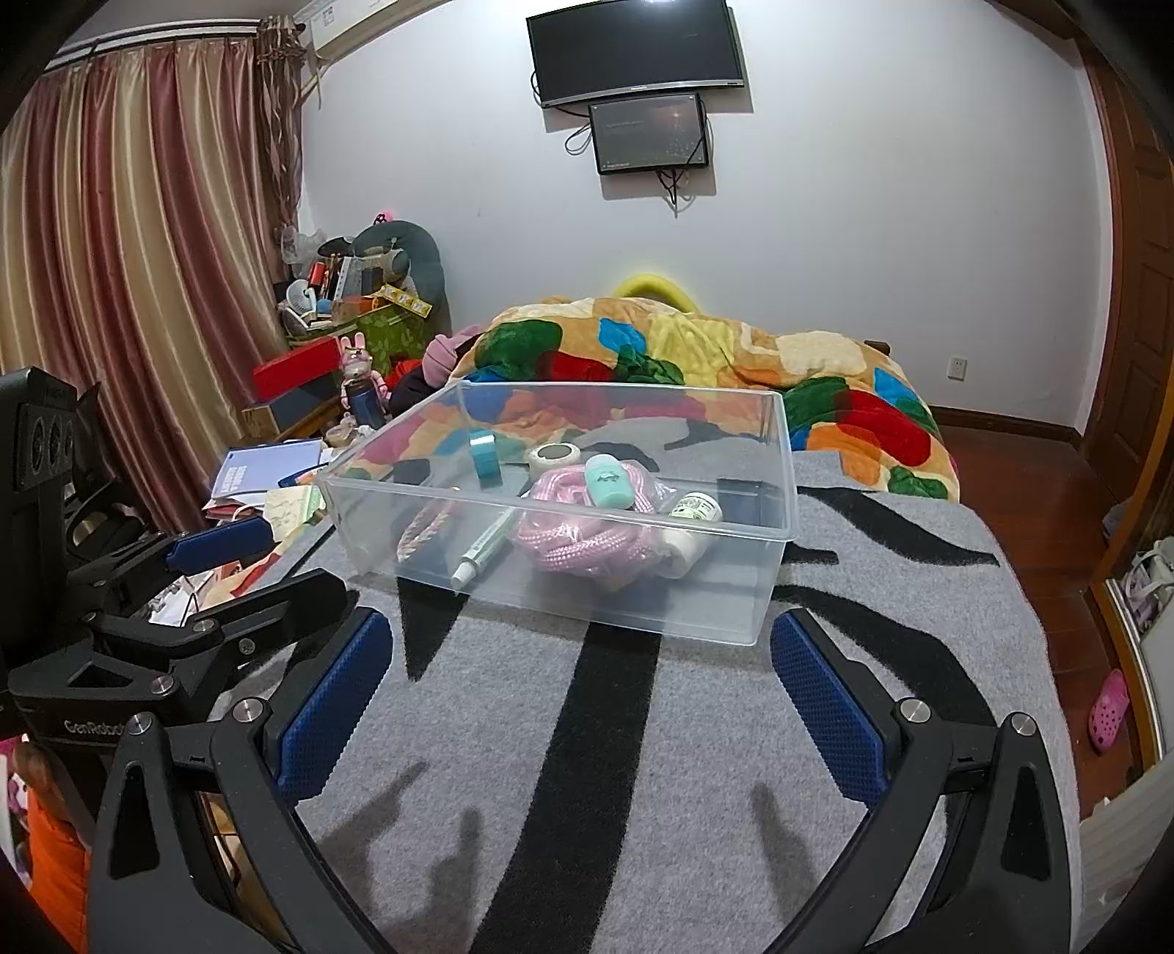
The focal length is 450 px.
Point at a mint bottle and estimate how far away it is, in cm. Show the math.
Pixel: (610, 481)
Endpoints: (585, 482), (631, 482)
Size in pixels = 631 − 585 = 46 px
Real size ≈ 2.6 cm
Depth = focal length × real size ÷ size in pixels = 450 × 2.6 ÷ 46 = 25.4 cm
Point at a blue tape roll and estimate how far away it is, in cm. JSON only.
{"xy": [483, 450], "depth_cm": 34.1}
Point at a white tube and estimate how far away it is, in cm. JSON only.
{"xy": [481, 547], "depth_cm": 22.0}
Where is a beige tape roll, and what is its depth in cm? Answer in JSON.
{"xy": [551, 456], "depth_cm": 33.4}
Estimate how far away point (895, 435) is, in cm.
51.8
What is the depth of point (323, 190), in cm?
161.2
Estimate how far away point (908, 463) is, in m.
0.496
